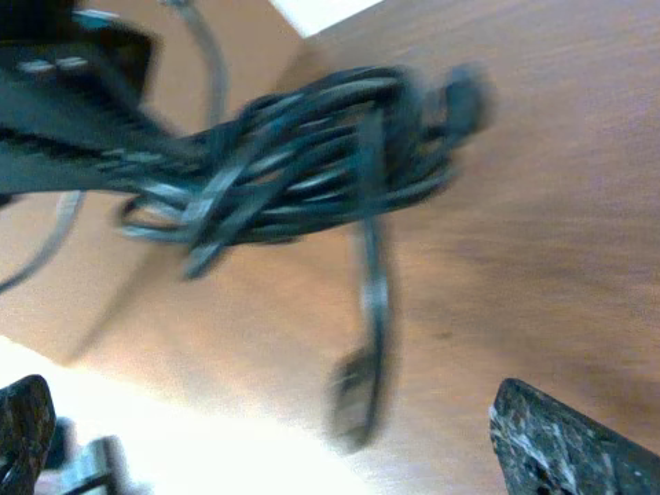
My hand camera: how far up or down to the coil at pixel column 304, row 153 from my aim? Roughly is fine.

Should be 38 mm up.

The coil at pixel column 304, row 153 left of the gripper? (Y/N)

N

